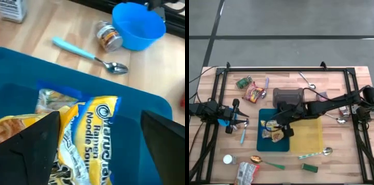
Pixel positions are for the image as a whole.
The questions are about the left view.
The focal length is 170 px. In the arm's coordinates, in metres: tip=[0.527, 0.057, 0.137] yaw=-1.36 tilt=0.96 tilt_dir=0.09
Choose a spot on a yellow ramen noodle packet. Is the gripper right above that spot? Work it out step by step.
Yellow ramen noodle packet: at (89, 136)
Spot straight below the gripper: (84, 155)
Offset right in the picture ≈ 0.006 m
Offset up in the picture ≈ 0.021 m
Picture right, in the arm's axes = (cos(yaw), sin(yaw)) = (cos(-1.36), sin(-1.36)) = (0.209, -0.978)
Picture up, in the arm's axes = (-sin(yaw), cos(yaw)) = (0.978, 0.209)
Move = offset right * picture right + offset up * picture up = 0.006 * (0.209, -0.978) + 0.021 * (0.978, 0.209) = (0.022, -0.001) m
New position = tip + move = (0.527, 0.057) + (0.022, -0.001) = (0.549, 0.056) m
Length of the move = sqrt(0.022^2 + (-0.001)^2) = 0.022 m
Lined up (within 0.02 m)? 0.022 >= 0.02, so no
